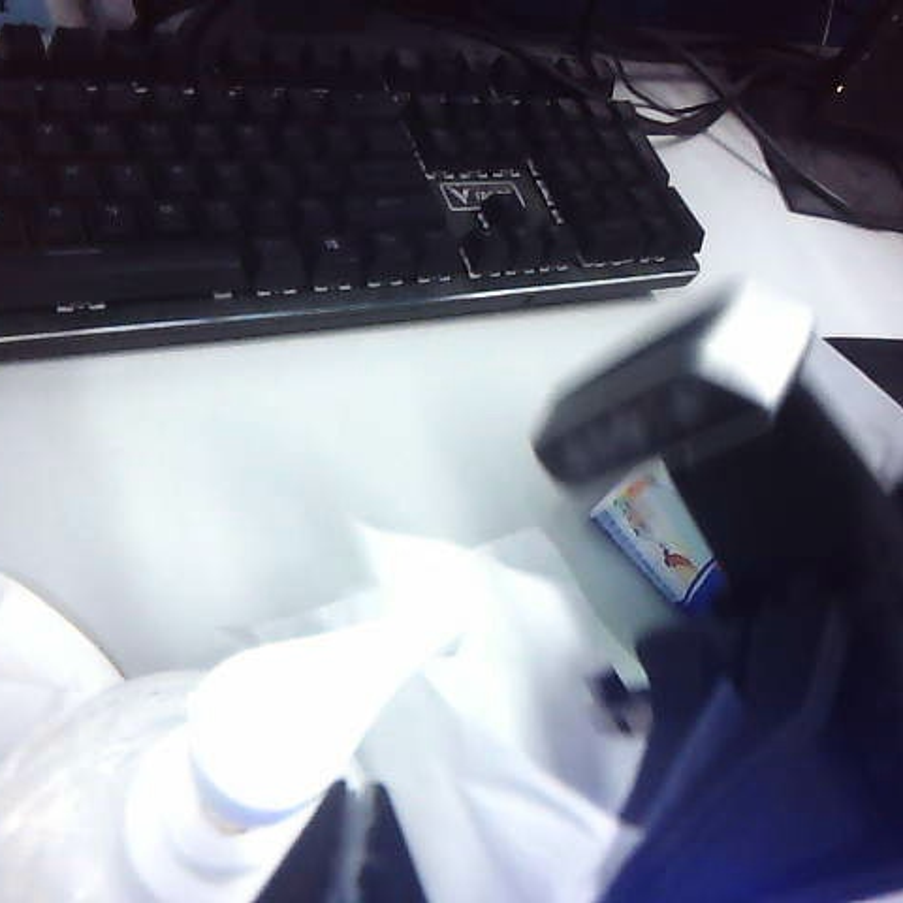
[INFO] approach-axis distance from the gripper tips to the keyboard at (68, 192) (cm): 24.6
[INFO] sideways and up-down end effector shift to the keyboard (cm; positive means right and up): [-12.6, +1.3]
